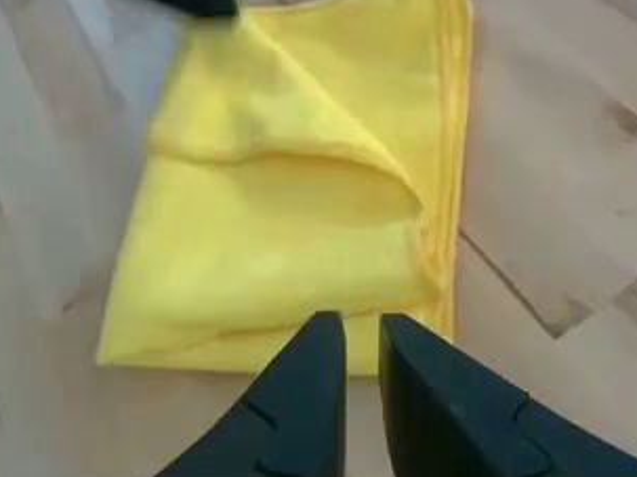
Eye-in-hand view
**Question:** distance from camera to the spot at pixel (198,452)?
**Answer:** 63 millimeters.

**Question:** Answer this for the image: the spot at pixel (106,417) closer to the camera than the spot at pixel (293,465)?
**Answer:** No.

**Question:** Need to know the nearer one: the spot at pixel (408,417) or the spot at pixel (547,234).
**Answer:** The spot at pixel (408,417).

